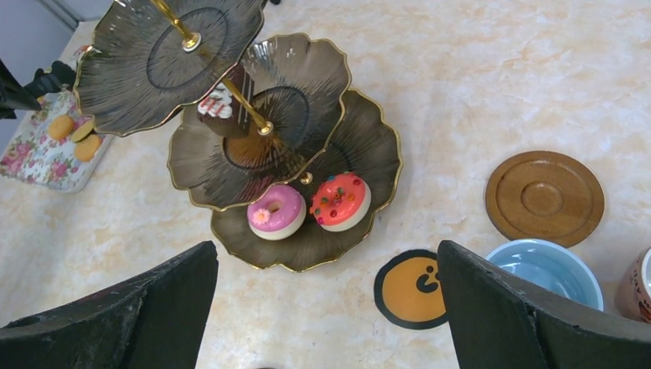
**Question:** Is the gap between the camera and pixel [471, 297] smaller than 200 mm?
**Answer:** Yes

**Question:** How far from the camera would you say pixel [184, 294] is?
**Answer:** Along the camera's viewing axis, pixel [184, 294] is 114 mm out.

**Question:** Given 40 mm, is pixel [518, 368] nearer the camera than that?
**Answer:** No

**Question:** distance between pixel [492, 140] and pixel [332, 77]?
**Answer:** The Euclidean distance from pixel [492, 140] to pixel [332, 77] measures 209 mm.

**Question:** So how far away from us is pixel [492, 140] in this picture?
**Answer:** Looking through the camera, pixel [492, 140] is about 435 mm away.

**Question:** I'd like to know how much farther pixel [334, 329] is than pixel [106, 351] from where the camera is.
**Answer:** Seen from the camera, pixel [334, 329] lies further off than pixel [106, 351] by about 320 mm.

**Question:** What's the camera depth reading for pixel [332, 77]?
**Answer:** The photo places pixel [332, 77] at a depth of 357 mm.

